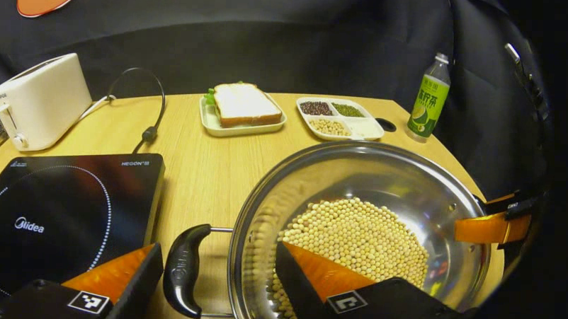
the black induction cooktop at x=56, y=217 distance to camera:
0.120 m.
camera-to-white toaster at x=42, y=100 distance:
0.196 m.
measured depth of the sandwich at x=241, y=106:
0.361 m.
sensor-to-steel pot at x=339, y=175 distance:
0.238 m.
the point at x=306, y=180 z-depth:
0.216 m.
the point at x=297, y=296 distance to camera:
0.102 m.
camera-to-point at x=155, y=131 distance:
0.313 m.
